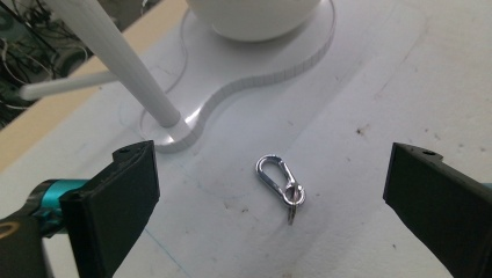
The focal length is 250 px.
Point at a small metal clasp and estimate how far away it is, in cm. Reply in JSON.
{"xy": [270, 159], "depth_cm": 20.8}
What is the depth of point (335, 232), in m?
0.18
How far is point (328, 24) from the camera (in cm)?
25.4
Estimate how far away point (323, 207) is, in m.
0.19
